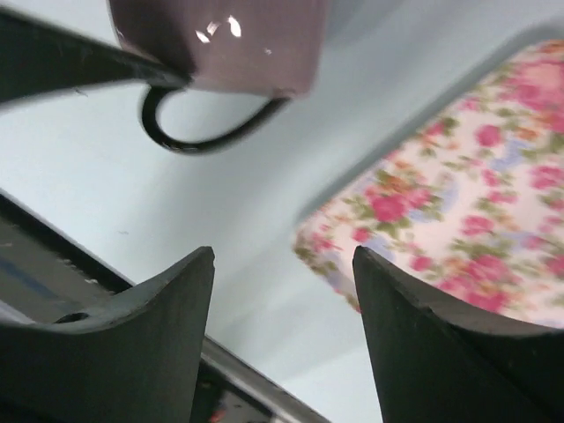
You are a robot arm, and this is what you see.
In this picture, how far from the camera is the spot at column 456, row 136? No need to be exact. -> 0.23 meters
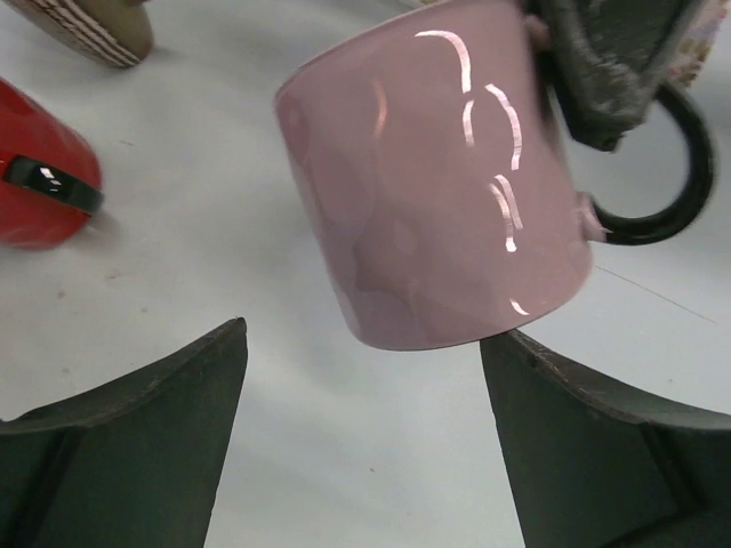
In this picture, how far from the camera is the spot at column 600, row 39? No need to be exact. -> 0.11 meters
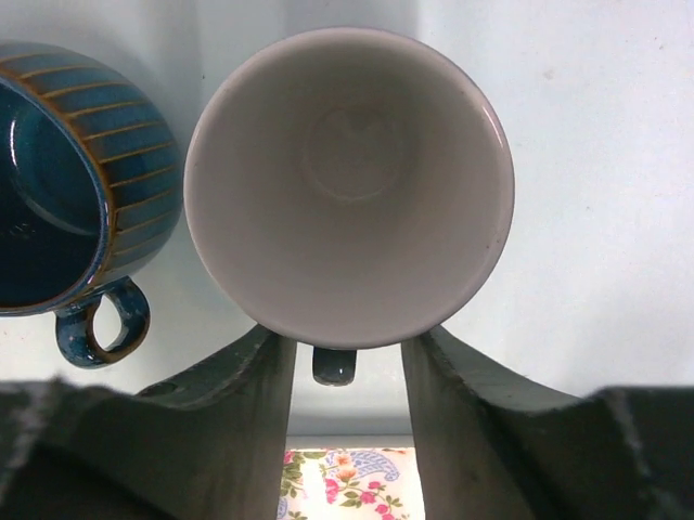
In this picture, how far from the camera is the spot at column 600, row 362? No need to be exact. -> 0.20 meters
